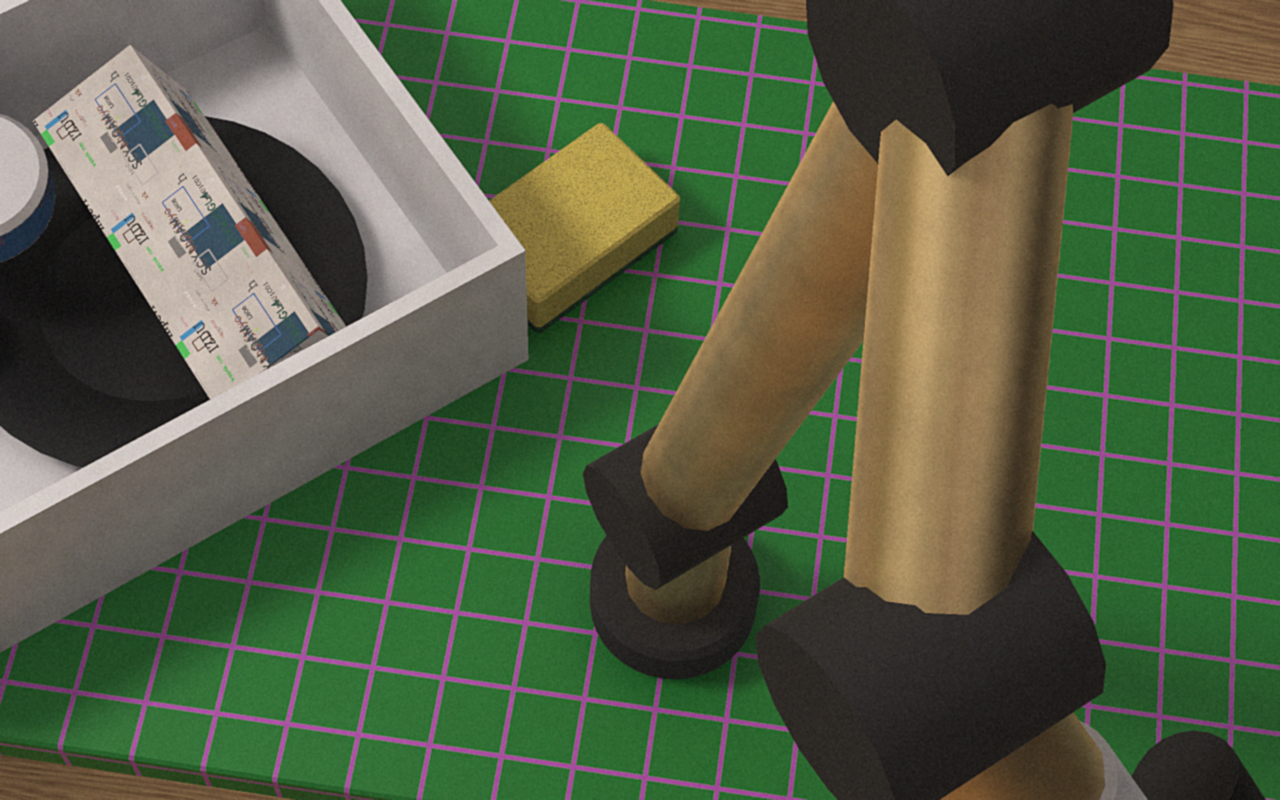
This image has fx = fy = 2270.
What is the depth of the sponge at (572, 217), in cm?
133.5
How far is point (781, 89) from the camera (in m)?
1.41
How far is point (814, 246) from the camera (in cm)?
75.8
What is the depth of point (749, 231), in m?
1.36
